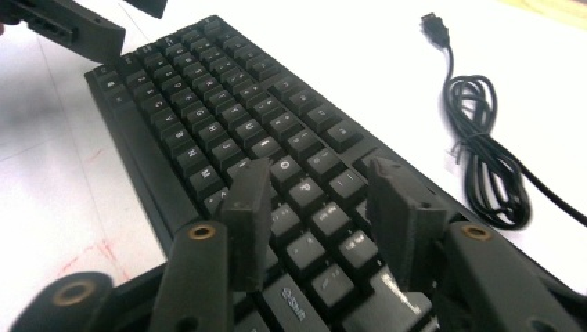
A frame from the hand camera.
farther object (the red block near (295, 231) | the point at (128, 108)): Not in frame
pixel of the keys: (316, 190)
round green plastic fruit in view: False
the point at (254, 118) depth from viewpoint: 0.20 meters
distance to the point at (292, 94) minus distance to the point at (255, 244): 0.13 meters
